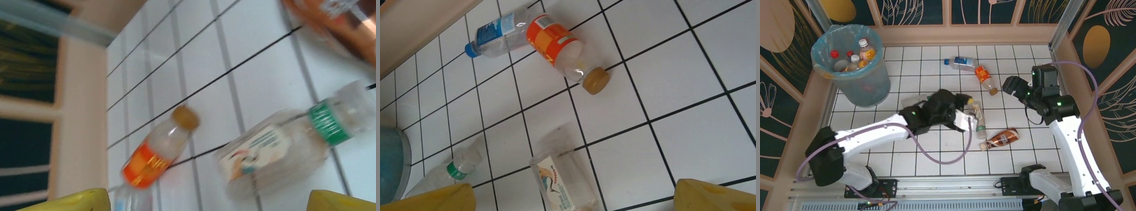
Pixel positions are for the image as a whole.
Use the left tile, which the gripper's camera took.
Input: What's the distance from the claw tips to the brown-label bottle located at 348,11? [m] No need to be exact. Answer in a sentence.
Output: The fingertips are 0.20 meters from the brown-label bottle located at 348,11.
